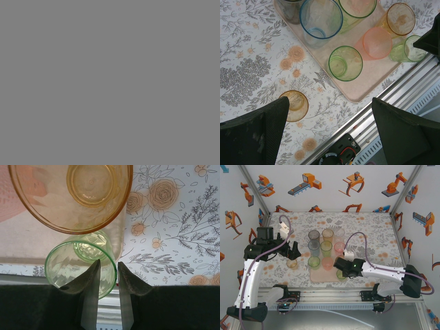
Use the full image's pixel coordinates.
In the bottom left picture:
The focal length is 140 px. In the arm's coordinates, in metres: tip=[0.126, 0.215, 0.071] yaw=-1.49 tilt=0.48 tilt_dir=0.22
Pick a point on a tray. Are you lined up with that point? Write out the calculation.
Tray: pixel (31, 245)
Going straight down, the gripper lands at: (112, 245)
Error right in the image ≈ -0.128 m
Error up in the image ≈ -0.007 m
Image right, in the arm's axes = (cos(yaw), sin(yaw)) = (cos(-1.49), sin(-1.49)) = (0.081, -0.997)
Image up, in the arm's axes = (-sin(yaw), cos(yaw)) = (0.997, 0.081)
Move = error right · image right + error up · image up = -0.128 · (0.081, -0.997) + (-0.007) · (0.997, 0.081) = (-0.017, 0.127) m
Goal = tip + move = (0.126, 0.215) + (-0.017, 0.127) = (0.109, 0.342) m
Length of the move = √((-0.017)² + 0.127²) = 0.128 m
Lined up (within 0.02 m)? 0.128 ≥ 0.02, so no
